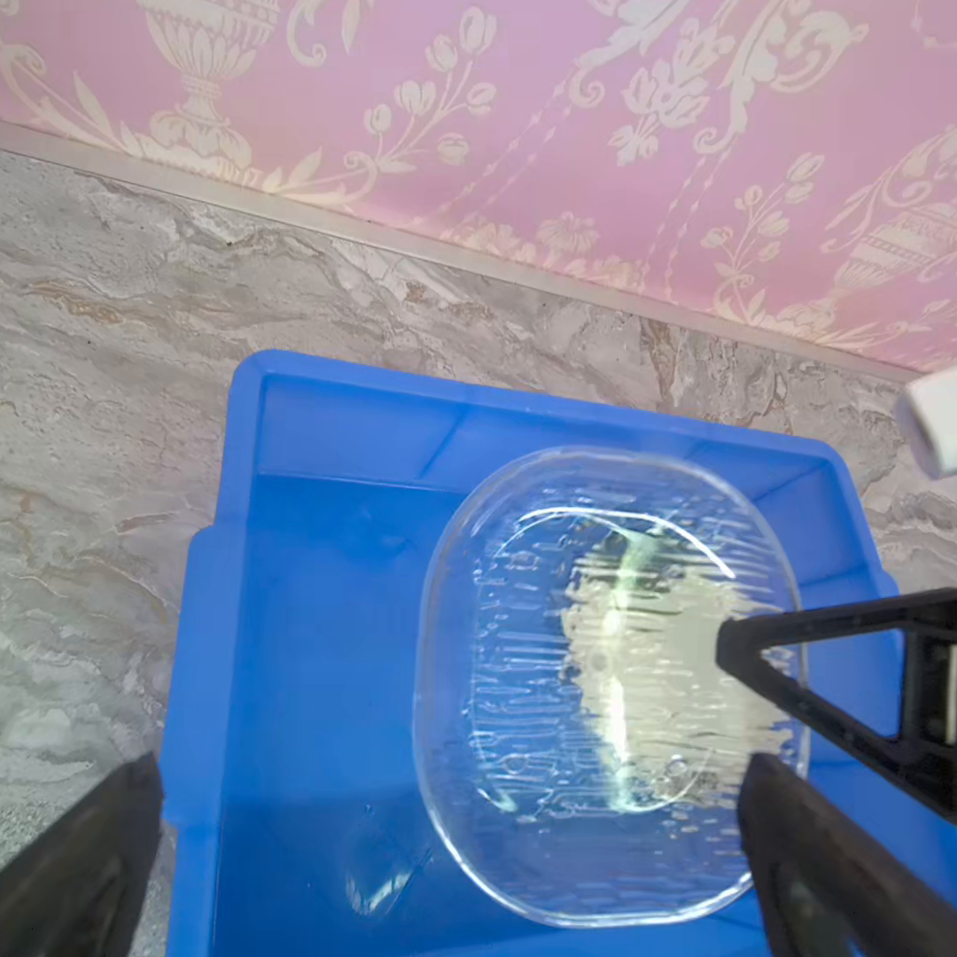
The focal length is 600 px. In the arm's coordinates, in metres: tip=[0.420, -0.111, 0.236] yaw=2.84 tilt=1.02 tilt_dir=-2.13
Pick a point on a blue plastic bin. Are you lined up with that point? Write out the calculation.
Blue plastic bin: pixel (323, 890)
Where the gripper would land if lowered vertically: (272, 792)
Error right in the picture ≈ 0.027 m
Error up in the picture ≈ -0.037 m
Picture right, in the arm's axes = (cos(yaw), sin(yaw)) = (cos(2.84), sin(2.84)) = (-0.955, 0.297)
Picture up, in the arm's axes = (-sin(yaw), cos(yaw)) = (-0.297, -0.955)
Move = error right * picture right + error up * picture up = 0.027 * (-0.955, 0.297) + (-0.037) * (-0.297, -0.955) = (-0.015, 0.043) m
New position = tip + move = (0.420, -0.111) + (-0.015, 0.043) = (0.405, -0.068) m
Length of the move = sqrt((-0.015)^2 + 0.043^2) = 0.046 m
Lined up (within 0.02 m)? 0.046 >= 0.02, so no
